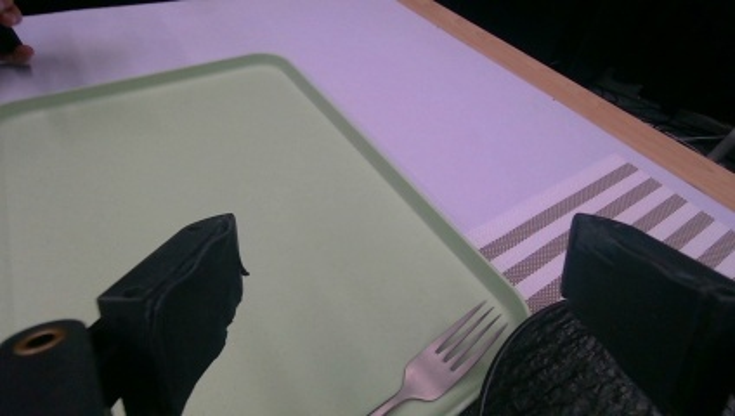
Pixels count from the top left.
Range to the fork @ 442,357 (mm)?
Roughly 209 mm.

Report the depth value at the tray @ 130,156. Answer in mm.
Roughly 294 mm.

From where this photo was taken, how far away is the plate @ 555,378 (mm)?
Roughly 195 mm.

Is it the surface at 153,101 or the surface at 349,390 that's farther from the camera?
The surface at 153,101.

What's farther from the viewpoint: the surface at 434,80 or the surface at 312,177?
The surface at 434,80.

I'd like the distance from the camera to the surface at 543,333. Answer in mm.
Roughly 205 mm.

